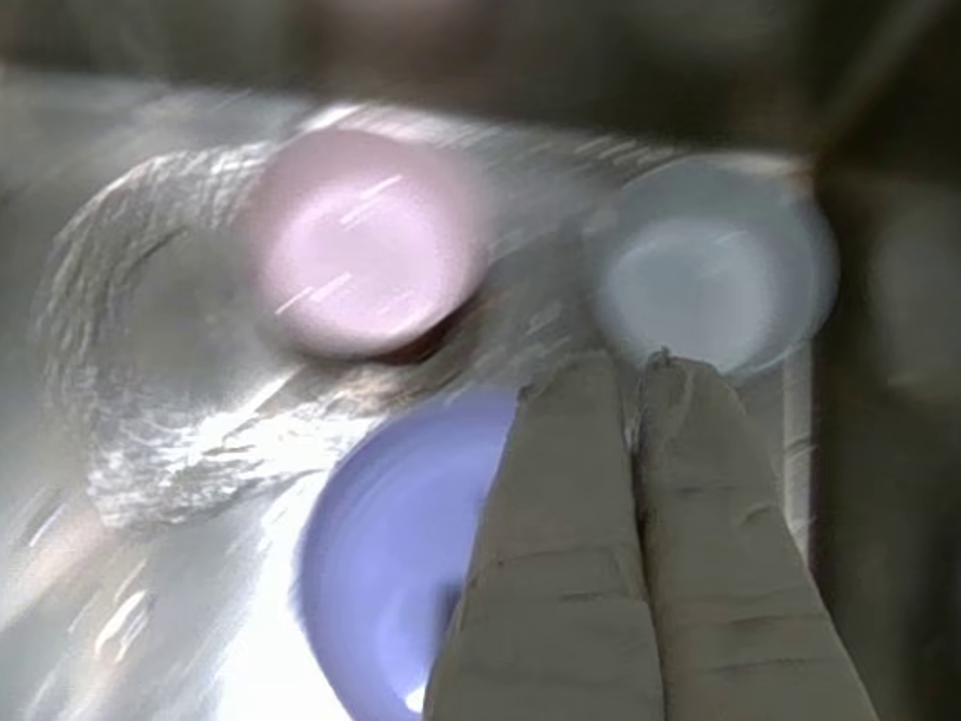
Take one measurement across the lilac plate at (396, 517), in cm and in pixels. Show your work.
True span: about 15.6 cm
Opposite edges: (343, 701), (430, 404)
Apparent span = sqrt((430 - 343)^2 + (701 - 404)^2) = 309 px
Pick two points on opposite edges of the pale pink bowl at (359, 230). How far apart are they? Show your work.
True span: about 12.1 cm
Opposite edges: (359, 132), (359, 355)
Apparent span = 355 - 132 = 223 px
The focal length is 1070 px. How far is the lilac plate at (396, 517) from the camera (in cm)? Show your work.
Depth = focal length * true span / apparent span = 1070 * 15.6 / 309 = 54.0 cm
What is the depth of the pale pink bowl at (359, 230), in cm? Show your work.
Depth = focal length * true span / apparent span = 1070 * 12.1 / 223 = 58.1 cm
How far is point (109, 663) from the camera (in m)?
0.527
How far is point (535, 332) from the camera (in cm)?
59.6
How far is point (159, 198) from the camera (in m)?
0.606
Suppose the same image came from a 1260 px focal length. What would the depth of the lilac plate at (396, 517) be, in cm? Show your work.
Depth = focal length * true span / apparent span = 1260 * 15.6 / 309 = 63.6 cm
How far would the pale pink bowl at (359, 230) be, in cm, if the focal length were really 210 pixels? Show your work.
Depth = focal length * true span / apparent span = 210 * 12.1 / 223 = 11.4 cm
